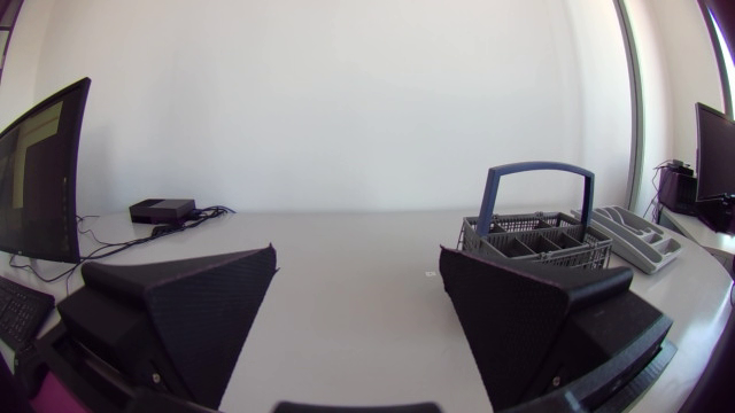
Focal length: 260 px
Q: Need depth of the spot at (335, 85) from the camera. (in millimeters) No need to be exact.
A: roughly 739 mm
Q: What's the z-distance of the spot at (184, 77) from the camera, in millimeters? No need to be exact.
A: roughly 708 mm
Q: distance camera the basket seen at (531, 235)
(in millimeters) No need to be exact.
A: roughly 294 mm
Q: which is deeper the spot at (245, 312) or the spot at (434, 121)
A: the spot at (434, 121)
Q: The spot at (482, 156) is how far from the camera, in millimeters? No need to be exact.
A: roughly 794 mm
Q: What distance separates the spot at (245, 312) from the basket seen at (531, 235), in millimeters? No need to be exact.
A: roughly 353 mm
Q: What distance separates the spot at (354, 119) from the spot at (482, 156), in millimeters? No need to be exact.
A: roughly 440 mm
